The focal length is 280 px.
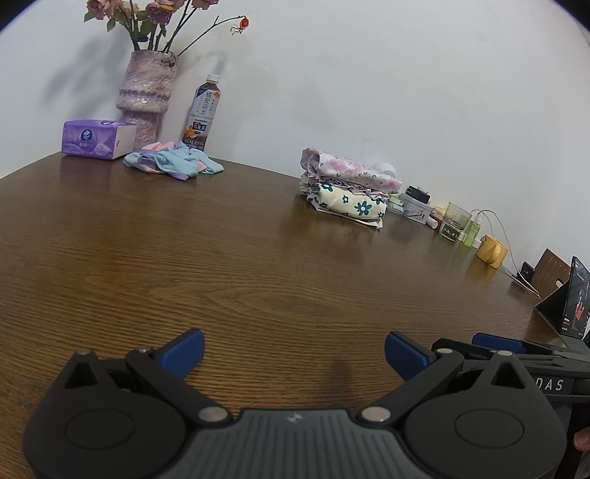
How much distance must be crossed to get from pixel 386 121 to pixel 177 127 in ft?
1.949

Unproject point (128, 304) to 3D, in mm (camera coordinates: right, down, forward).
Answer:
(-111, 41, 158)

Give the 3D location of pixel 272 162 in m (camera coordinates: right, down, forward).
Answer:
(-0.062, -0.215, 0.752)

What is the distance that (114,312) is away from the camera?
0.484ft

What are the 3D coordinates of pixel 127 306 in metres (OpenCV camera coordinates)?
(-0.112, 0.042, 0.157)

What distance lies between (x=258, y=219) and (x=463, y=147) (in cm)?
85.1

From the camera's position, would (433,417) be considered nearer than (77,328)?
Yes

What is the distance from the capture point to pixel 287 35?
0.599 m

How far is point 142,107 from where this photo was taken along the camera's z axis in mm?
502

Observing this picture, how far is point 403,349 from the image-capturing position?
112mm

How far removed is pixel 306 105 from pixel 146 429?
0.776 meters

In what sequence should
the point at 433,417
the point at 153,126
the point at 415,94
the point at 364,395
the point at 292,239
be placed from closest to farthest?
the point at 433,417 < the point at 364,395 < the point at 292,239 < the point at 153,126 < the point at 415,94

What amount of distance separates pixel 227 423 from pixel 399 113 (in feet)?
2.907

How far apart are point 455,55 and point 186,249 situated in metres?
1.012

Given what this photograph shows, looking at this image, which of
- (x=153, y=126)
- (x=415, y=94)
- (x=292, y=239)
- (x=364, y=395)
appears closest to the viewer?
(x=364, y=395)

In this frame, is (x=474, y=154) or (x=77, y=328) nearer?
(x=77, y=328)

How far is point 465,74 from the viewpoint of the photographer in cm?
70.8

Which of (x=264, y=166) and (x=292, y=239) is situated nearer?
(x=292, y=239)

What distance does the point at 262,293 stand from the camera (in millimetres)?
224

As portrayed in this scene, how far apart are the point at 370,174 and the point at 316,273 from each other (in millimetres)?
291

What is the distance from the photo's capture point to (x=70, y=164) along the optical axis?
1.169 ft

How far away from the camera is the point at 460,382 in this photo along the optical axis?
7.2 centimetres

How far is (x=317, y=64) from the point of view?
65.2 centimetres
